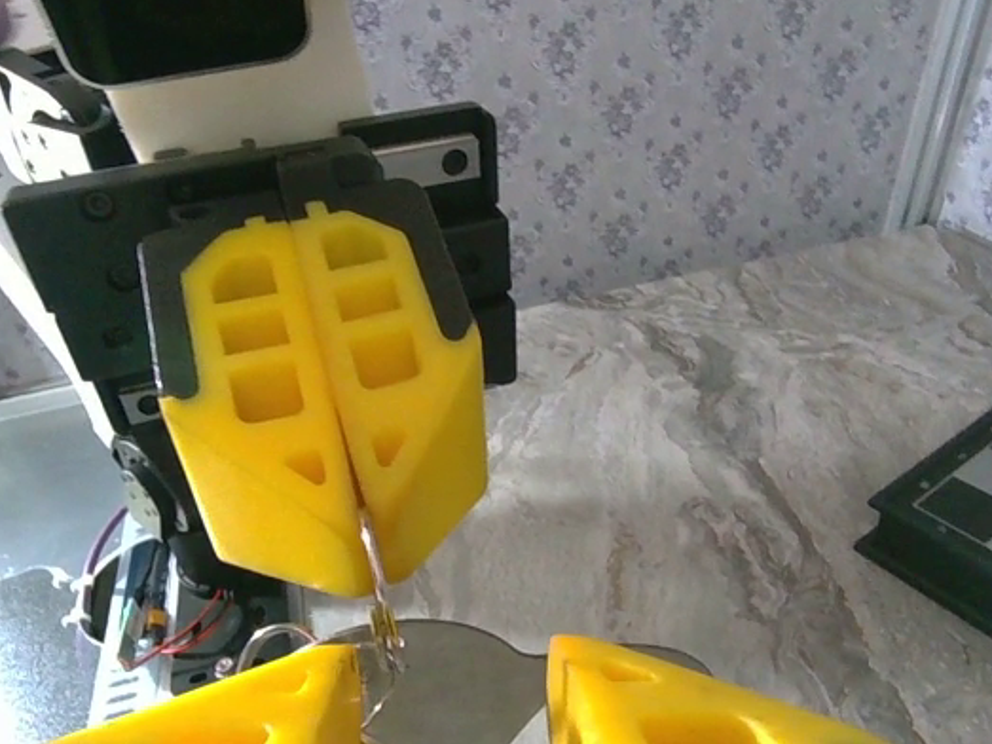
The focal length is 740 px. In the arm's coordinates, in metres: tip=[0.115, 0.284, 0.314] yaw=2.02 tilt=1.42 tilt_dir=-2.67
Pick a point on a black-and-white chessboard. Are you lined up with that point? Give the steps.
Black-and-white chessboard: at (964, 519)
Where the gripper would land, going straight down: below the picture
Gap right in the picture: about 0.274 m
Gap up in the picture: about 0.253 m
Picture right, in the arm's axes = (cos(yaw), sin(yaw)) = (cos(2.02), sin(2.02)) = (-0.434, 0.901)
Picture up, in the arm's axes = (-sin(yaw), cos(yaw)) = (-0.901, -0.434)
Move = gap right * picture right + gap up * picture up = 0.274 * (-0.434, 0.901) + 0.253 * (-0.901, -0.434) = (-0.347, 0.137) m
New position = tip + move = (0.115, 0.284) + (-0.347, 0.137) = (-0.232, 0.421) m
Length of the move = sqrt((-0.347)^2 + 0.137^2) = 0.373 m
Lined up (within 0.02 m)? 0.373 >= 0.02, so no
